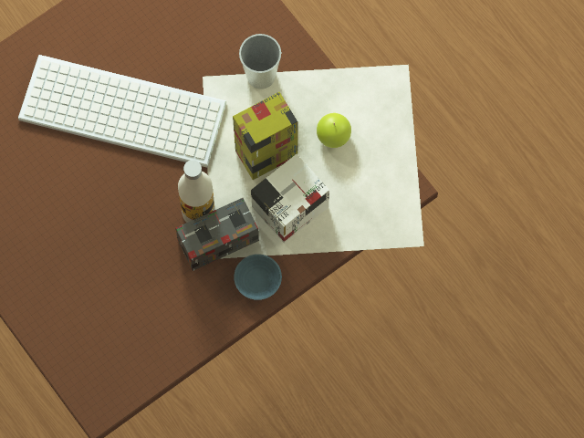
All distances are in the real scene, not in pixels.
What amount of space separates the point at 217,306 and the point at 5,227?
0.411 meters

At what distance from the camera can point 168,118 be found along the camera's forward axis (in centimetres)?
385.3

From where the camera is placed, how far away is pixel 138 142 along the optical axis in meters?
3.840

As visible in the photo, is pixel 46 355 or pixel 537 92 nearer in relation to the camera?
pixel 46 355

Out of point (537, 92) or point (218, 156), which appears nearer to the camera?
point (218, 156)

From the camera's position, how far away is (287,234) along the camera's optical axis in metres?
3.763

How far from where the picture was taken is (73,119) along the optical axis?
385.3cm

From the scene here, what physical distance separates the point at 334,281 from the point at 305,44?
0.966 meters

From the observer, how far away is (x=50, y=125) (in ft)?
12.639

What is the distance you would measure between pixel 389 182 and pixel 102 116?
1.753 feet

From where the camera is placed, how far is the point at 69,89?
12.698ft

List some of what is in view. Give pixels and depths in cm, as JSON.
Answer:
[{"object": "cup", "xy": [260, 59], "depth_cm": 388.9}, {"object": "bowl", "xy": [257, 276], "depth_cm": 377.2}]

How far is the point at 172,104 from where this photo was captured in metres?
3.861

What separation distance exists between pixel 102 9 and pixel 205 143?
336 millimetres

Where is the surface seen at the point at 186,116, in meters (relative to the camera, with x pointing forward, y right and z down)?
(3.854, -0.192, -0.187)

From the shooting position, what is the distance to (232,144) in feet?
12.647

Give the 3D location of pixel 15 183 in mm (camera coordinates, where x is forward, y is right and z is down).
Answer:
(3832, -499, -64)

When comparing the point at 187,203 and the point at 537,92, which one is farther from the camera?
the point at 537,92
